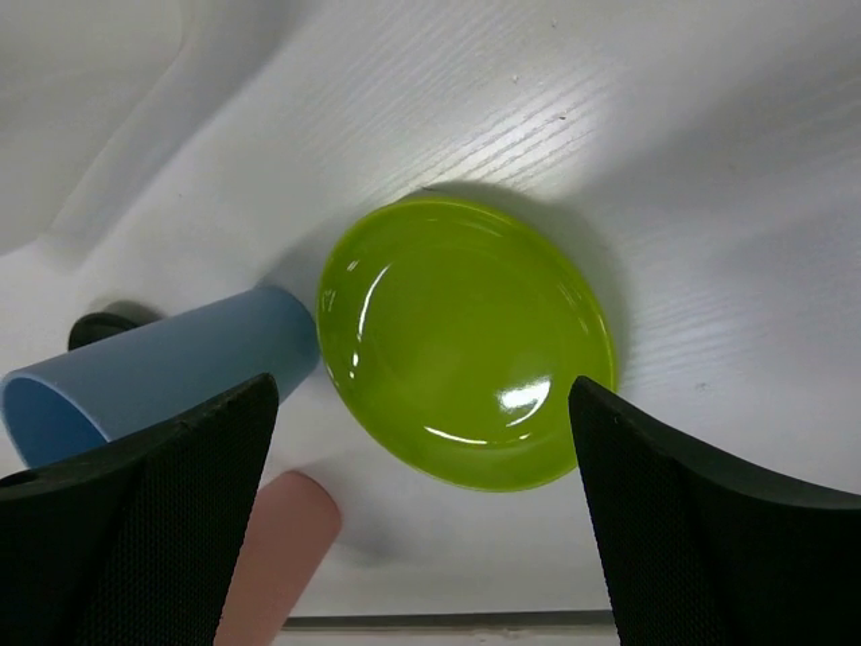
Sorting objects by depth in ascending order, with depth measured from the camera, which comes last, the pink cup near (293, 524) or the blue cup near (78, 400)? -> the pink cup
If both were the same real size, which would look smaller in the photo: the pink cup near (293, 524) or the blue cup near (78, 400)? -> the pink cup
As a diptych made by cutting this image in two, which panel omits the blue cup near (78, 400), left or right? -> right
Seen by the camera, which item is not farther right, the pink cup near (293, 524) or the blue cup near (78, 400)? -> the blue cup
